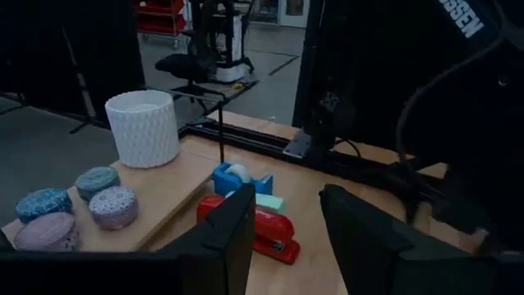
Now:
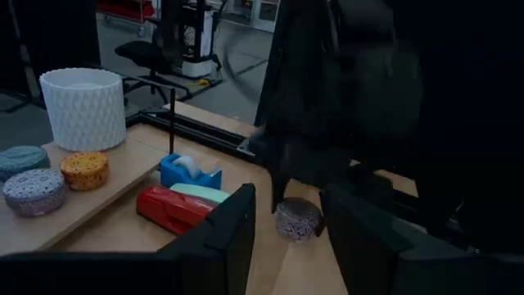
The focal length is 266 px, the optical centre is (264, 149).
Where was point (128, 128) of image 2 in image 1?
[180, 141]
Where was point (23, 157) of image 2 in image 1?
[100, 177]
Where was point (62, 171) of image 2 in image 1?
[132, 187]
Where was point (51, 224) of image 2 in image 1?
[128, 236]
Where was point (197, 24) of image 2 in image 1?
[227, 30]
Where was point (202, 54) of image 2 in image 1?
[234, 58]
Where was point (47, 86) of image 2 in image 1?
[113, 112]
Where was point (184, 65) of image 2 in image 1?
[218, 71]
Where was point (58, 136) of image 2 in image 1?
[124, 156]
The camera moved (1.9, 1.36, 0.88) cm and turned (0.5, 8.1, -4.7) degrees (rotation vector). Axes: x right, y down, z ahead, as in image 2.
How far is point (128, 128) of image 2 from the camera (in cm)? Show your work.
Match in image 1: (180, 141)
Lens distortion: small
Corrected for the turn = (180, 141) rotated by (-0.5, -8.1, 4.7) degrees = (137, 134)
Parallax in x = 137 - 128 = 9 px, too small to triangulate
Depth by eye ≈ 66.6 cm
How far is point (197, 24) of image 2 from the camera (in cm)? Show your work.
Match in image 1: (227, 30)
Lens distortion: small
Corrected for the turn = (227, 30) rotated by (-0.5, -8.1, 4.7) degrees = (198, 25)
Parallax in x = 198 - 197 = 1 px, too small to triangulate
Depth by eye ≈ 295.0 cm
